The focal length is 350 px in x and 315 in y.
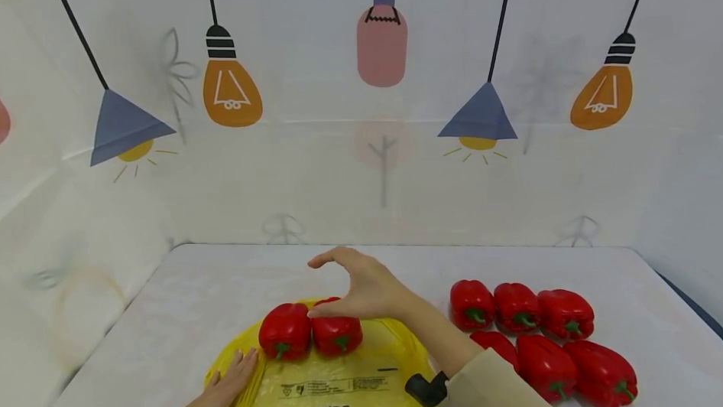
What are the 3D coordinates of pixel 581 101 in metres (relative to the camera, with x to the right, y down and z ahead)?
(0.368, -0.190, 0.561)

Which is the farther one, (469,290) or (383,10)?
(469,290)

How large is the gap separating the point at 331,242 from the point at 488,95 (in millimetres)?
454

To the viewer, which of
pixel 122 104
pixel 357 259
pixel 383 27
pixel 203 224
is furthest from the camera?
pixel 203 224

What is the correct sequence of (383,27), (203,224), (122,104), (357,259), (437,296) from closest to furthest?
(357,259) → (383,27) → (122,104) → (437,296) → (203,224)

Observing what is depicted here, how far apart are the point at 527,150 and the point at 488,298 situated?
29.8 cm

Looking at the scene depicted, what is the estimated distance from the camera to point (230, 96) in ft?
1.874

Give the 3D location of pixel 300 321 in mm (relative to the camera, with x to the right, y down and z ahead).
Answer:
(-89, 194, 535)

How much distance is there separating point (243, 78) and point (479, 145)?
0.417 m

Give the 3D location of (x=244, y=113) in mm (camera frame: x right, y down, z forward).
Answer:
(-196, -167, 590)

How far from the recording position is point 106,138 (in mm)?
553

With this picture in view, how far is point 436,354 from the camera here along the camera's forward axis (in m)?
0.387

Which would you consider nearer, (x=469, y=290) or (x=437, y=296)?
(x=469, y=290)

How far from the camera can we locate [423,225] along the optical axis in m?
0.740

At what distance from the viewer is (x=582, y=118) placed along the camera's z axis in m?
0.581

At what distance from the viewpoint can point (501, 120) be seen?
0.581 meters

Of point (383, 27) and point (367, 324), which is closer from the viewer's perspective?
point (383, 27)

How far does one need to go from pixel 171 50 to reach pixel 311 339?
550 millimetres

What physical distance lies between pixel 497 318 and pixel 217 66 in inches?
24.99

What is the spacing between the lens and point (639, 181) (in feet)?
2.065

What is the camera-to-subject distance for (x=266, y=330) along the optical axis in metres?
0.526

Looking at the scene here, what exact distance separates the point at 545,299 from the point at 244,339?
47.5 centimetres

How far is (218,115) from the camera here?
59.6cm
